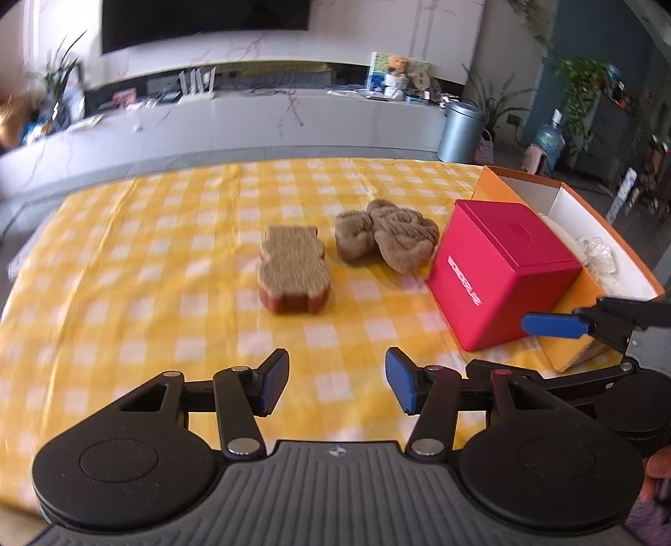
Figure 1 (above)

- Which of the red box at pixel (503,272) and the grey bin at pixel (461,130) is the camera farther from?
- the grey bin
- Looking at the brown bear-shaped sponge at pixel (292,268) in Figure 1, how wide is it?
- 7.3 centimetres
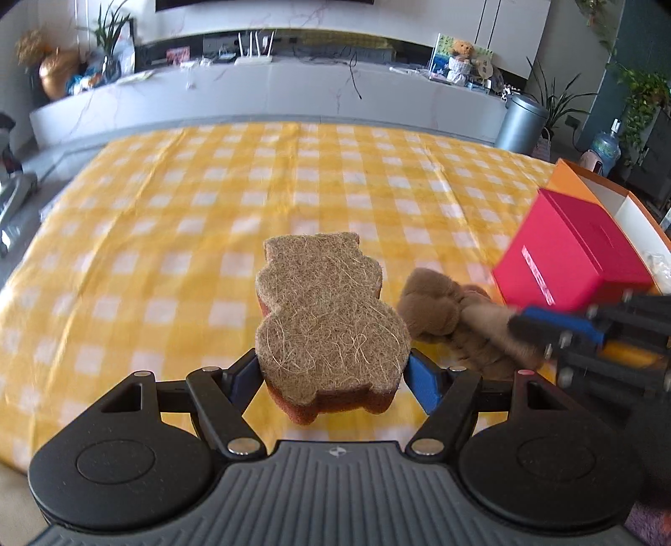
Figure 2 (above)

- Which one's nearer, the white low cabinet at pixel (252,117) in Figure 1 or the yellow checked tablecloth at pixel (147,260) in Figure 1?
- the yellow checked tablecloth
